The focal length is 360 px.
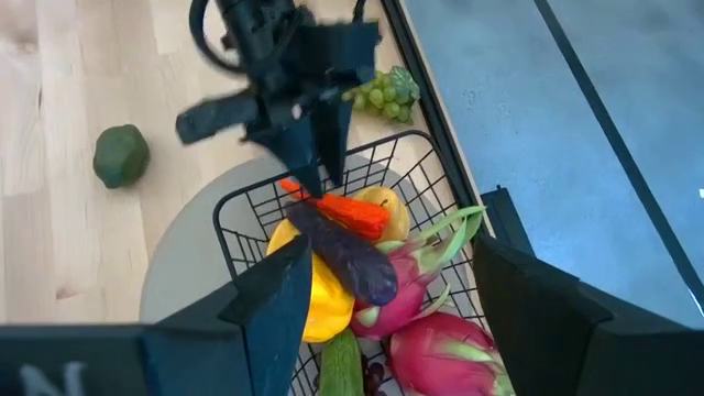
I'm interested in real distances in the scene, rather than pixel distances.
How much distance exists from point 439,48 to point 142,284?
4.842 feet

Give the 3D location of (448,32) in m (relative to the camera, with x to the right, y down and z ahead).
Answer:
(0.437, -0.717, 1.554)

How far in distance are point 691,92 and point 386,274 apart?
2122mm

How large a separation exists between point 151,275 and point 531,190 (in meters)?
1.322

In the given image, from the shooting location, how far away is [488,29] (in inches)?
62.69

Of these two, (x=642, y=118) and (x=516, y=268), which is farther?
(x=642, y=118)

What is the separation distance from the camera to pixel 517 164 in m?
1.374

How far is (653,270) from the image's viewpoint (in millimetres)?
1323

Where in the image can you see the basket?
(237,224)

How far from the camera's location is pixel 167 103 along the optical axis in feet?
1.516

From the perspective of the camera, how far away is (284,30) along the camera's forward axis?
0.255 metres

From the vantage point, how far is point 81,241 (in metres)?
0.396

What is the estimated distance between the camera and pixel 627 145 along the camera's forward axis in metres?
1.483

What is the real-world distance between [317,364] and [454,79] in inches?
53.67

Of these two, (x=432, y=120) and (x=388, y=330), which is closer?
(x=388, y=330)

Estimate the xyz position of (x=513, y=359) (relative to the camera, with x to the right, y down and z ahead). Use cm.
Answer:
(3.7, 3.7, 8.0)

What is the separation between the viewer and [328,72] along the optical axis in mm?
256

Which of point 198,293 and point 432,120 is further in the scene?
point 432,120
